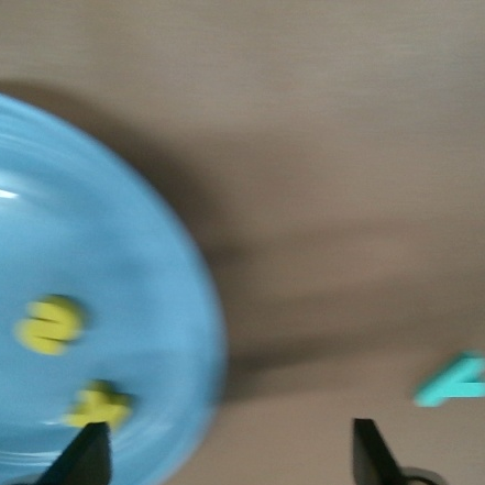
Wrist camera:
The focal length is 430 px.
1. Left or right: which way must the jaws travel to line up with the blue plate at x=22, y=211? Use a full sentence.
The side of the gripper that the blue plate is on is the left.
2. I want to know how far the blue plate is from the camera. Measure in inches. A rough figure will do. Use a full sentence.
From where the picture was taken, the blue plate is about 7 inches away.
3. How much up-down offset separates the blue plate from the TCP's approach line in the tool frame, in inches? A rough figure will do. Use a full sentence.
The TCP, moving up or down in the tool frame to center on the blue plate, needs to go 3 inches up.
